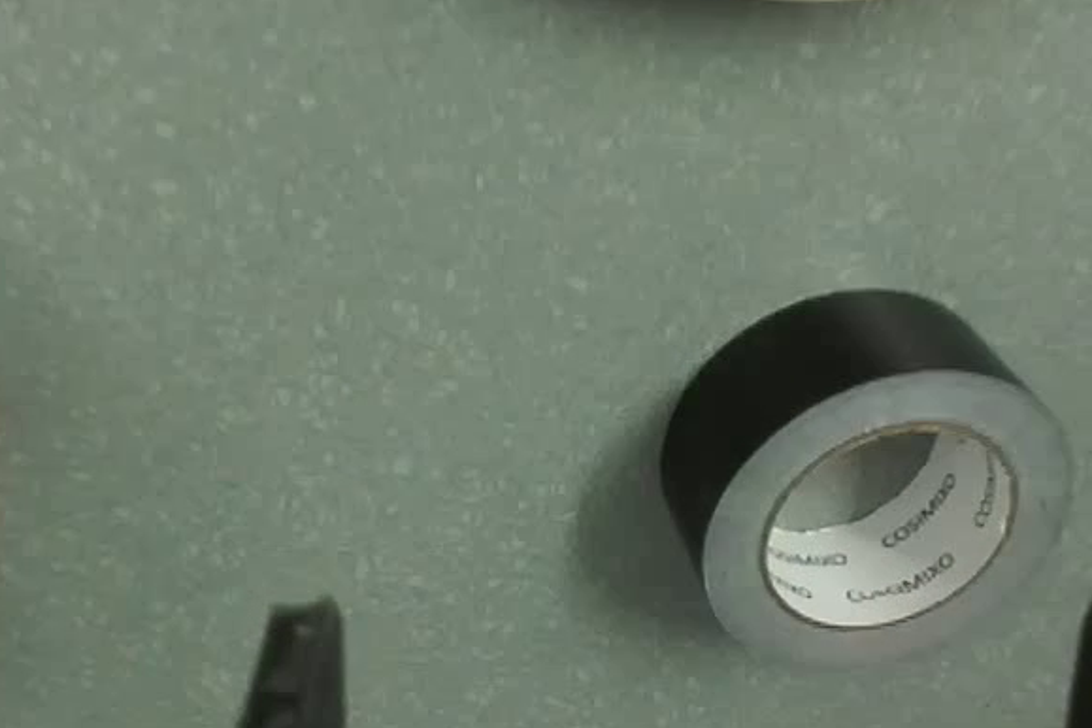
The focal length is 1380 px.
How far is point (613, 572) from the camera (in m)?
0.492
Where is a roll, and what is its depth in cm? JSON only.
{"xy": [843, 540], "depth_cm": 48.1}
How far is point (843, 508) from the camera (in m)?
0.484
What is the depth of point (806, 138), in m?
0.403
